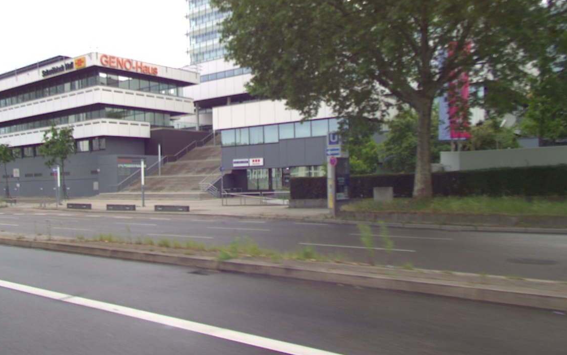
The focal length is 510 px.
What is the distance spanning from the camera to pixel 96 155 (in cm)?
6342

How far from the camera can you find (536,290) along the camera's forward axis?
22.2ft

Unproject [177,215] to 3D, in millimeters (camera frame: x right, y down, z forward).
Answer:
(-6448, 2250, 30174)

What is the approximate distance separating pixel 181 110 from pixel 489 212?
5802 cm

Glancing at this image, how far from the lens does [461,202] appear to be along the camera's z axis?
22163 mm

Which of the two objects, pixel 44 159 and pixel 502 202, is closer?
pixel 502 202

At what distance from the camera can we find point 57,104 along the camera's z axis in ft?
210

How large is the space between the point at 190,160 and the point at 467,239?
5440 cm

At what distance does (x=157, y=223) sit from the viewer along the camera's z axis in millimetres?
24487

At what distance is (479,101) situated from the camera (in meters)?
21.3

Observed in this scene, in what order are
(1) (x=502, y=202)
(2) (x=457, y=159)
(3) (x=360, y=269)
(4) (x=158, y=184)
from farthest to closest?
(4) (x=158, y=184) → (2) (x=457, y=159) → (1) (x=502, y=202) → (3) (x=360, y=269)

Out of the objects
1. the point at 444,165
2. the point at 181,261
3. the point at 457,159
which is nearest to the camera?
the point at 181,261

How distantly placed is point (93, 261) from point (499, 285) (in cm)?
782

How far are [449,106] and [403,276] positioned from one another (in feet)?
72.7

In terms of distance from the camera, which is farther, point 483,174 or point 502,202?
point 483,174

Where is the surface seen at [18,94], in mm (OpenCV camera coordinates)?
(-40025, -12284, 71885)

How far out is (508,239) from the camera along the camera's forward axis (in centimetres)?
1554

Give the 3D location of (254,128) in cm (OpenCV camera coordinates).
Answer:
(-299, -479, 5092)

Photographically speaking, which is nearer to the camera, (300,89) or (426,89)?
(426,89)

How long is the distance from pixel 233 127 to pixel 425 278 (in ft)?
151

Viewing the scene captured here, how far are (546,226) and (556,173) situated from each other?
7.66 metres

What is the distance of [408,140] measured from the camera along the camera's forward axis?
34.2 meters

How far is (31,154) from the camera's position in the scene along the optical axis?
236 ft
